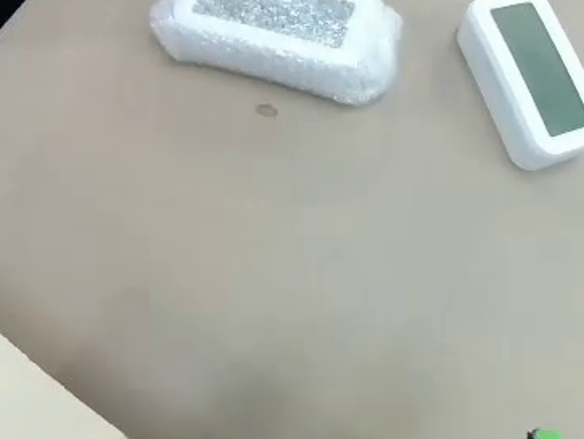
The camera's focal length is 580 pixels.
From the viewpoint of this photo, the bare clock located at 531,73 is 39.6 centimetres away.
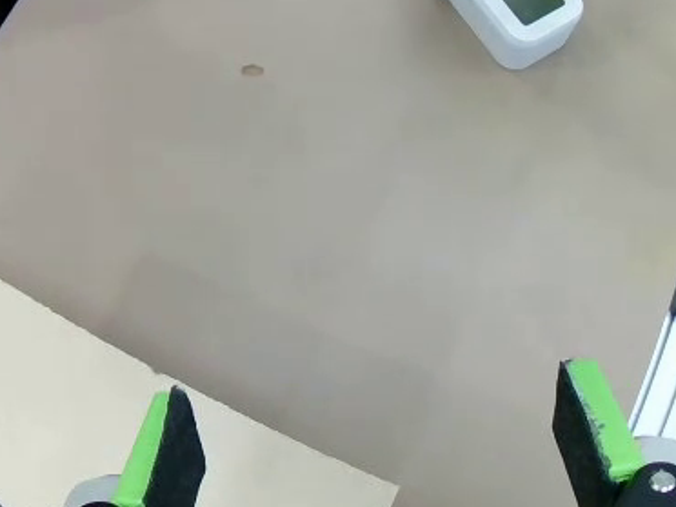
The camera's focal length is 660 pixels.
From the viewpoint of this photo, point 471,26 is 48.6 centimetres away.
